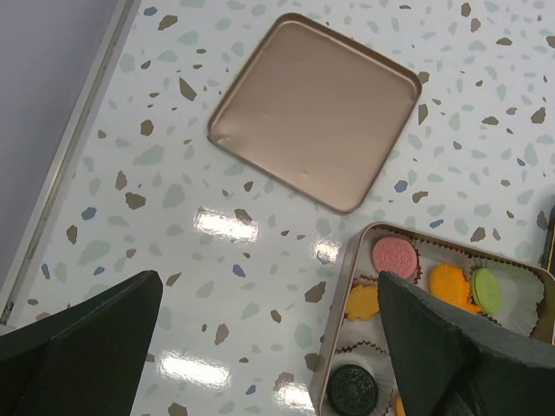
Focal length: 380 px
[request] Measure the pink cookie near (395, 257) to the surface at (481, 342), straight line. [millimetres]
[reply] 288mm
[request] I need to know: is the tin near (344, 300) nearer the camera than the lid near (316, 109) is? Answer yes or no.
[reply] yes
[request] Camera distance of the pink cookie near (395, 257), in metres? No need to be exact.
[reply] 0.35m
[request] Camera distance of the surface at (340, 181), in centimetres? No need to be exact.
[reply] 40cm
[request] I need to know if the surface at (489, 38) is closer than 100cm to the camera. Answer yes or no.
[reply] yes
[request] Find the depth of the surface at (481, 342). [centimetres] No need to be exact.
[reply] 8cm
